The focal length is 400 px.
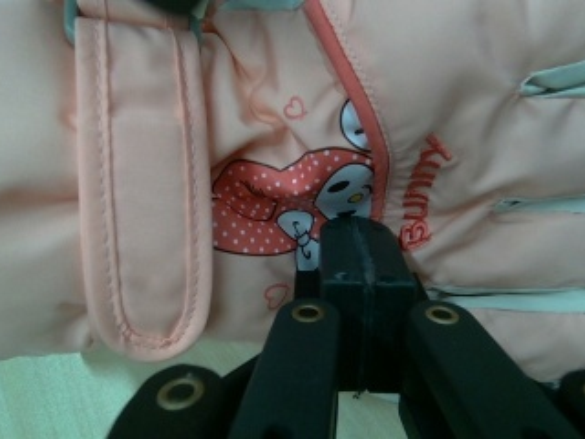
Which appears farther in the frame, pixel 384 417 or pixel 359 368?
pixel 384 417

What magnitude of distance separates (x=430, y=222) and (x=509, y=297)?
0.093 feet

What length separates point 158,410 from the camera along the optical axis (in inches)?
2.11

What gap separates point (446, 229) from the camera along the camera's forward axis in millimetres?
87

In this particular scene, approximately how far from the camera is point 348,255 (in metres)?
0.081

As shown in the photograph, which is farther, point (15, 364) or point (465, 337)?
point (15, 364)

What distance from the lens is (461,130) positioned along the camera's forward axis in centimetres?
7.9

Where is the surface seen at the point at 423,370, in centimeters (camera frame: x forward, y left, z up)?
(6.2, -2.1, -2.4)

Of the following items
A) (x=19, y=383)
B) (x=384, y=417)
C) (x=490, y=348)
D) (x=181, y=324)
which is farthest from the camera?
(x=19, y=383)

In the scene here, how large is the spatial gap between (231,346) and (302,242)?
2.09 inches

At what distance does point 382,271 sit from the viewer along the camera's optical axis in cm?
7.6

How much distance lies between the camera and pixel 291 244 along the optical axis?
3.53 inches

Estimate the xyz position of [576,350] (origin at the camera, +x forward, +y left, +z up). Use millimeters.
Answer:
(89, -66, -31)

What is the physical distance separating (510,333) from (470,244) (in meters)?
0.023

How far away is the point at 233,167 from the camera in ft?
0.273

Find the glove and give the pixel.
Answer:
(136, 183)

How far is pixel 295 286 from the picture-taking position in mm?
89
